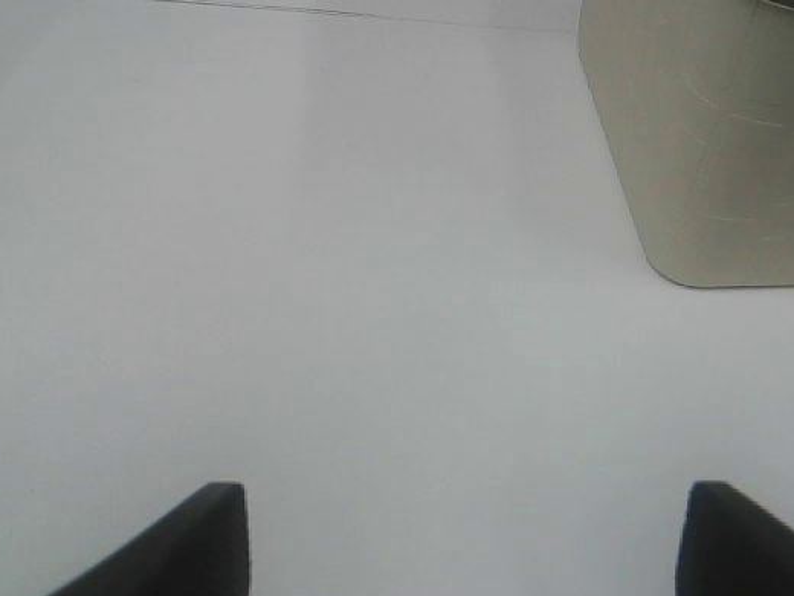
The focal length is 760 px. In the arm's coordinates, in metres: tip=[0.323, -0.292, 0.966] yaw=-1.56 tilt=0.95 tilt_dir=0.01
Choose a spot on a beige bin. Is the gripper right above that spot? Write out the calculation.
Beige bin: at (770, 153)
Where the gripper would land: below the image
Offset right in the image: about 0.162 m
Offset up in the image: about 0.254 m
Image right, in the arm's axes = (cos(yaw), sin(yaw)) = (cos(-1.56), sin(-1.56)) = (0.011, -1.000)
Image up, in the arm's axes = (-sin(yaw), cos(yaw)) = (1.000, 0.011)
Move = offset right * image right + offset up * image up = 0.162 * (0.011, -1.000) + 0.254 * (1.000, 0.011) = (0.256, -0.159) m
Target = tip + move = (0.323, -0.292) + (0.256, -0.159) = (0.579, -0.451) m
Length of the move = sqrt(0.256^2 + (-0.159)^2) = 0.301 m
Lined up (within 0.02 m)? 0.301 >= 0.02, so no
